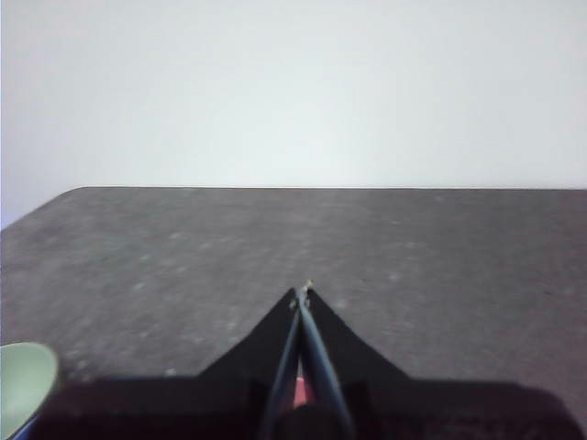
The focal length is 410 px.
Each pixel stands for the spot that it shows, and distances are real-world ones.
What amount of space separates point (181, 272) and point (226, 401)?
625mm

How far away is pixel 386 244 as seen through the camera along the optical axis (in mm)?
645

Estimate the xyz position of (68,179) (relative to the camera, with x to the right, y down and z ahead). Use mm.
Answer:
(-572, -97, 1024)

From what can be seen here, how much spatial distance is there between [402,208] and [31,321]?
60.6 cm

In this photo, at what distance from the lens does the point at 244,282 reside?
607 millimetres

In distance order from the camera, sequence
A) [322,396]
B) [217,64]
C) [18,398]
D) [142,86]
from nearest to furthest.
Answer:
[322,396] < [18,398] < [217,64] < [142,86]

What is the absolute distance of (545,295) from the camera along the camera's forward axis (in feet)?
1.660

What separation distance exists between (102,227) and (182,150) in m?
0.226

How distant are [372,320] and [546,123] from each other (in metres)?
0.456

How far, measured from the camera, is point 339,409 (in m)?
0.077

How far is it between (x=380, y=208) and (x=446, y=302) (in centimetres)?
25.7

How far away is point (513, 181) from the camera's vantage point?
2.441ft

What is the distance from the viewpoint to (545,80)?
65.0 cm

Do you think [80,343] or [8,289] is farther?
[8,289]

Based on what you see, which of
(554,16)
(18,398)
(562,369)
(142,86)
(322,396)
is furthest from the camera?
(142,86)

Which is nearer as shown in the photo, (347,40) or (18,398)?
(18,398)

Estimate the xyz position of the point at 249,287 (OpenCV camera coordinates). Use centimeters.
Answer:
(-7.5, 9.9, 59.7)

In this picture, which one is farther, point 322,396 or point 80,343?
point 80,343

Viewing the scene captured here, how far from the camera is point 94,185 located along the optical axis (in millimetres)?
1012

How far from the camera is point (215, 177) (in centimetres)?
90.8

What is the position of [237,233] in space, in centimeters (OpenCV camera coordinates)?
(-11.3, 2.6, 73.4)

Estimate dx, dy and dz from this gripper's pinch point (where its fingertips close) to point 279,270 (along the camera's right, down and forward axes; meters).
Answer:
(-0.033, 0.053, 0.489)

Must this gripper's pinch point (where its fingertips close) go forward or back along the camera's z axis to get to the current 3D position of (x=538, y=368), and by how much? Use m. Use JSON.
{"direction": "forward", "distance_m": 0.287}

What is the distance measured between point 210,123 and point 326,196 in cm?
28.1

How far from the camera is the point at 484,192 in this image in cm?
74.2

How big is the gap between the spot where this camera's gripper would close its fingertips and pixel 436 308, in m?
0.423

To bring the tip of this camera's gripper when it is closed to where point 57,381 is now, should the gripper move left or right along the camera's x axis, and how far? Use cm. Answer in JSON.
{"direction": "left", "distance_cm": 25.3}
